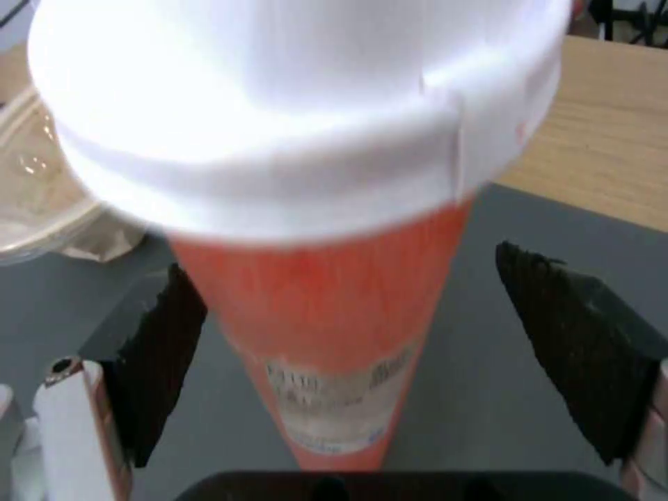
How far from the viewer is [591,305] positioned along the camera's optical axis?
0.083 m

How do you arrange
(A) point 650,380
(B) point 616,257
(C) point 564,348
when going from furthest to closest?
(B) point 616,257, (C) point 564,348, (A) point 650,380

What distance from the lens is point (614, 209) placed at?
26.6cm

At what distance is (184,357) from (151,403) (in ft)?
0.054

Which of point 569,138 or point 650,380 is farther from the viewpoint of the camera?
point 569,138

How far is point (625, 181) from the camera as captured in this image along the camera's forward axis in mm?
281

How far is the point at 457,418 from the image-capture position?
0.191 m

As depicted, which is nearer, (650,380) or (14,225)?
(650,380)

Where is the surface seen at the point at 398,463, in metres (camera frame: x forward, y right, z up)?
(0.180, 0.034, -0.085)

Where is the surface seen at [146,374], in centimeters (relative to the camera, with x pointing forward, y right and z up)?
(8.0, -4.5, -2.2)

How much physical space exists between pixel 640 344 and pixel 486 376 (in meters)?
0.139

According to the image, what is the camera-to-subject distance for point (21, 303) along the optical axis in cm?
24.2

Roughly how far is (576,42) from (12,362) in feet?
1.947

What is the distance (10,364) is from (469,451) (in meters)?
0.288

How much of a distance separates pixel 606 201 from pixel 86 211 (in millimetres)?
372

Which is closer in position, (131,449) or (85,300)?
(131,449)

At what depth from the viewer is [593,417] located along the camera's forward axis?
82mm

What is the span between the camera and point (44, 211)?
238 mm

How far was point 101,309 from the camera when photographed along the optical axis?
237 mm

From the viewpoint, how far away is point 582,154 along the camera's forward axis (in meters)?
0.302

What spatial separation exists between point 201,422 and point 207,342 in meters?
0.039

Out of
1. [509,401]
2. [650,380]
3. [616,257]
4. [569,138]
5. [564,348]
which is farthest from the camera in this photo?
[569,138]

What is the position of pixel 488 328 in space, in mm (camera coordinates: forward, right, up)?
(218, 99, -38)
